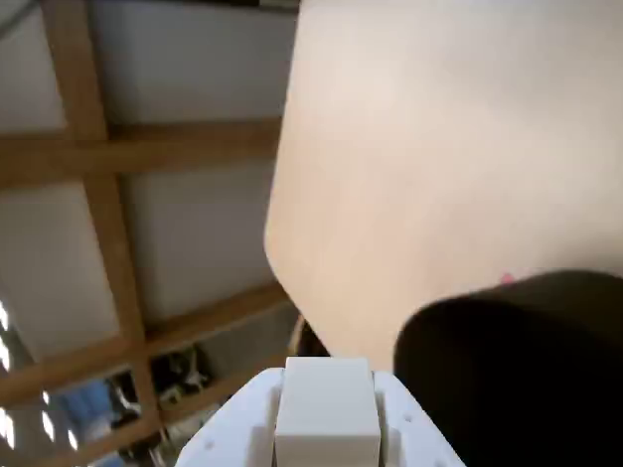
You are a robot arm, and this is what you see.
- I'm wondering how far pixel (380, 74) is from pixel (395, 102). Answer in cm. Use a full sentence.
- A straight line from pixel (395, 102) to pixel (380, 74) would be 2.8 cm long.
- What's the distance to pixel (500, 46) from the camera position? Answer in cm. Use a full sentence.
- The distance between the camera and pixel (500, 46) comes out to 21.6 cm.
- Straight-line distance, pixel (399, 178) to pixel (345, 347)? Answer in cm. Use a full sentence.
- The distance of pixel (399, 178) from pixel (345, 347) is about 19.2 cm.
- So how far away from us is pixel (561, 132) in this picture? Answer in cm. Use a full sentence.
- The depth at pixel (561, 132) is 20.0 cm.
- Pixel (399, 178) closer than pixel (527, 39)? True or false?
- False
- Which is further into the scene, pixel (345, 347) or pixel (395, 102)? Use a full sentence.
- Of pixel (345, 347) and pixel (395, 102), the one with the larger depth is pixel (345, 347).
